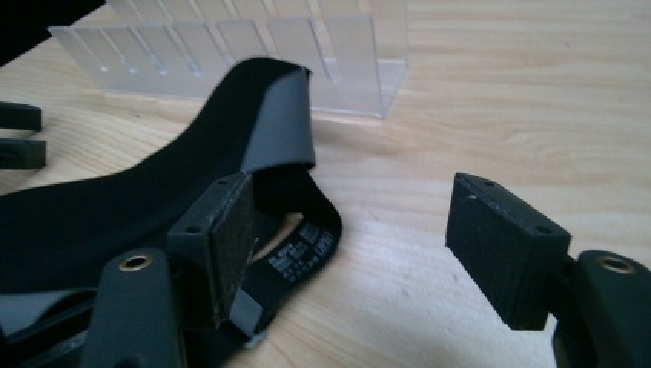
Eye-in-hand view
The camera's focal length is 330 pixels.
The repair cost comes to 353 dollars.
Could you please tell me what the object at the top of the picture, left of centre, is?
It is a clear plastic rack with a row of slots.
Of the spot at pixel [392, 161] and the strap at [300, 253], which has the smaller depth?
the strap at [300, 253]
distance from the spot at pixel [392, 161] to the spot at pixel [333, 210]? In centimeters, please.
around 5.5 cm
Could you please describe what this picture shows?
A black and grey fabric band with a printed label lies on a light wooden surface in front of a clear plastic slotted rack, with dark gripper fingers visible at the left and right.
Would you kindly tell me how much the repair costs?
The repair costs 353 dollars.
